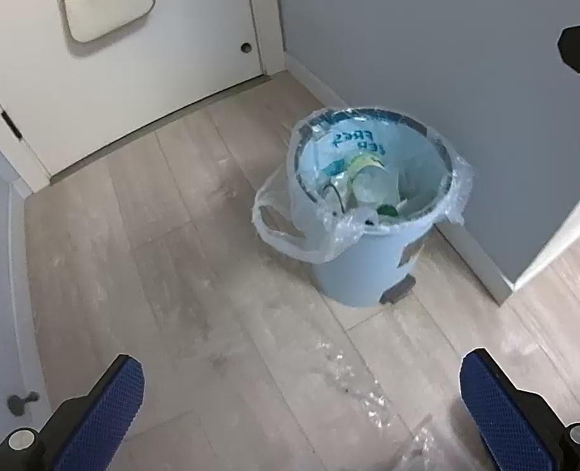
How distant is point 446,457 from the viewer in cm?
56.2

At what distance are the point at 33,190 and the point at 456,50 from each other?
3.901 feet

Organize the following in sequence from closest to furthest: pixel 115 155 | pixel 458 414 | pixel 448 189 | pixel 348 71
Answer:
pixel 448 189, pixel 458 414, pixel 348 71, pixel 115 155

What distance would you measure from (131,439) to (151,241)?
0.453m

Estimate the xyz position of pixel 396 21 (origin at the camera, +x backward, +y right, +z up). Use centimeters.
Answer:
(-61.5, 19.1, 39.2)

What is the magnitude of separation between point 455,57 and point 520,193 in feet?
0.794

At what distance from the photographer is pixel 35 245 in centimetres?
91.3

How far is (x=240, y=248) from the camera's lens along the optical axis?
2.770ft

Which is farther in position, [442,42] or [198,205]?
[198,205]

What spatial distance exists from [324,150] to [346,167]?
0.228 ft

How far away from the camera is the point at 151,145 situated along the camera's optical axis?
3.508 ft

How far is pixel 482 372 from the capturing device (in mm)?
89

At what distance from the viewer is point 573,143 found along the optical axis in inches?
15.80

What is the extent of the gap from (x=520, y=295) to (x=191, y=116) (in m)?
1.009

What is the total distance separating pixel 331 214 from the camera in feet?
1.597

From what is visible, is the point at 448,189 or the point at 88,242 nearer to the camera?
the point at 448,189

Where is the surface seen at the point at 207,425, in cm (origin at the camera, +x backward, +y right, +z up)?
(-64.0, -15.4, -34.6)

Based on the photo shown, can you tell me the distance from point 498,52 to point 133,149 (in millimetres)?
979

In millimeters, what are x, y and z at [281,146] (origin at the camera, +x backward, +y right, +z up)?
(-1005, -24, 233)

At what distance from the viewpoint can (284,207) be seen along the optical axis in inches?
22.71

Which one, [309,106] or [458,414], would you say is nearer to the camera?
[458,414]

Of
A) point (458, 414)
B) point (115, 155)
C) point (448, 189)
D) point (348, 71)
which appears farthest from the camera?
point (115, 155)

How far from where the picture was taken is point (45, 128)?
92.3 cm
